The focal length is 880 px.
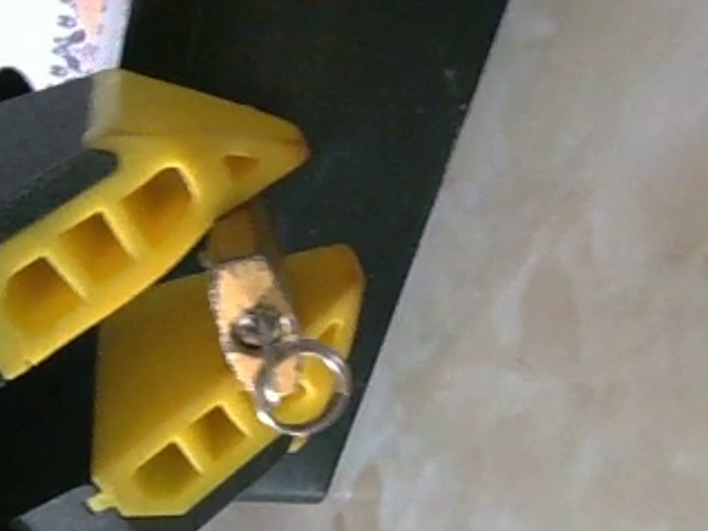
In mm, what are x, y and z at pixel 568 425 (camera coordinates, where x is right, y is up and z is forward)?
(40, -30, 163)

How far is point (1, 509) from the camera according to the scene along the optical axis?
0.514 feet

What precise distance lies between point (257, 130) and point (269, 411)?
0.05m

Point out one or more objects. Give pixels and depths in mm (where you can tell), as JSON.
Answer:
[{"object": "small silvery ring", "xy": [300, 387]}, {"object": "padlock", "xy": [244, 302], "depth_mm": 142}]

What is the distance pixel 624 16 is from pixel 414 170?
0.07 metres

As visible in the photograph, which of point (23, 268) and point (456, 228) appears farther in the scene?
point (456, 228)

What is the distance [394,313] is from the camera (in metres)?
0.25

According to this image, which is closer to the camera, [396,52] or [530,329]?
[530,329]

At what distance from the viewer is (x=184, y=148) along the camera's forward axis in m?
0.14

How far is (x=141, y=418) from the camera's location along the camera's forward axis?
0.525 feet

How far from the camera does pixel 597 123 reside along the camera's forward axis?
0.17 metres

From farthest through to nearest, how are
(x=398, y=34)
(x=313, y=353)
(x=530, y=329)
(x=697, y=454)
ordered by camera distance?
(x=398, y=34) → (x=530, y=329) → (x=313, y=353) → (x=697, y=454)

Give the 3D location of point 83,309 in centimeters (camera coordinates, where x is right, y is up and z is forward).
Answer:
(-4.2, -0.7, 14.2)

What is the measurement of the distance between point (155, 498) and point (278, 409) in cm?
2.7

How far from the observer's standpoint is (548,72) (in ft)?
0.62

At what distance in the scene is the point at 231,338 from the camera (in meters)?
0.14

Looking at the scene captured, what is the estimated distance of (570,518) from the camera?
6.23 inches
